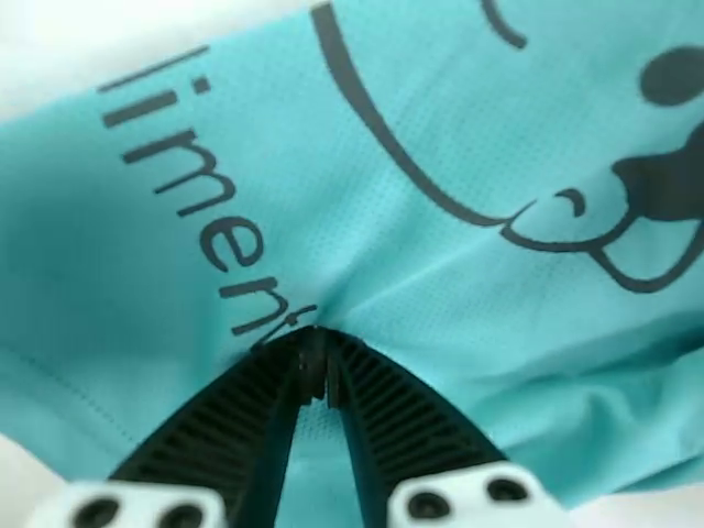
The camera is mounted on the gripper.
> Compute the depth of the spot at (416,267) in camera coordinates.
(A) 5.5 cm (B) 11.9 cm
B
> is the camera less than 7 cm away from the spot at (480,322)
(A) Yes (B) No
B
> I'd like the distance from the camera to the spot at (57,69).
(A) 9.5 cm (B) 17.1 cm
A
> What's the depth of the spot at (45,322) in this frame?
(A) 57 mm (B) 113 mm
B
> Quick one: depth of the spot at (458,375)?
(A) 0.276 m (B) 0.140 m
B
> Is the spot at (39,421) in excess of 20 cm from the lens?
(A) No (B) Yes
A
